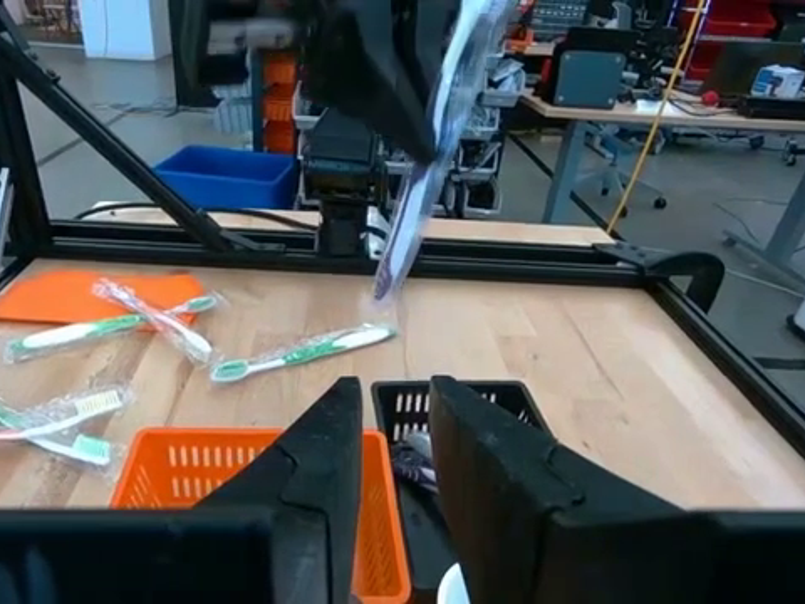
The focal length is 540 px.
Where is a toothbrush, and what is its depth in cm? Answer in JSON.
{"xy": [361, 336], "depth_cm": 51.9}
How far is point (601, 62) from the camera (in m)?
1.917
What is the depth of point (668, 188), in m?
3.659
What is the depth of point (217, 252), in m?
0.627
